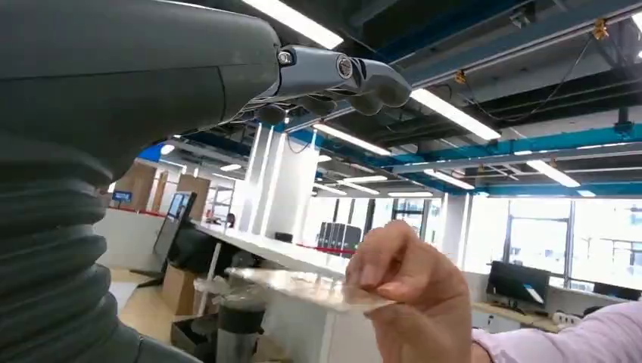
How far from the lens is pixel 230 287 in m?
0.840
